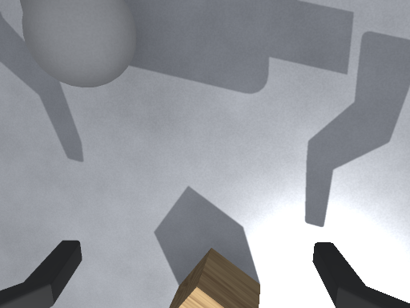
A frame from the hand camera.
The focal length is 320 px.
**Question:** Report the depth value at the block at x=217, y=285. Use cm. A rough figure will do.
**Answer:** approx. 14 centimetres

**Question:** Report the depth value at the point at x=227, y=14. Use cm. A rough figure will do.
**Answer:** approx. 13 centimetres

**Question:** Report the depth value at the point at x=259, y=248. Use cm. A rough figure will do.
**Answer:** approx. 16 centimetres

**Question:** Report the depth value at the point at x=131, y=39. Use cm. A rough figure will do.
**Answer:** approx. 12 centimetres

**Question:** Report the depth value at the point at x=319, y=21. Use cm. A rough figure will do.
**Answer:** approx. 13 centimetres

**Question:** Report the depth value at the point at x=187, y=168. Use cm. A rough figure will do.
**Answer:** approx. 16 centimetres

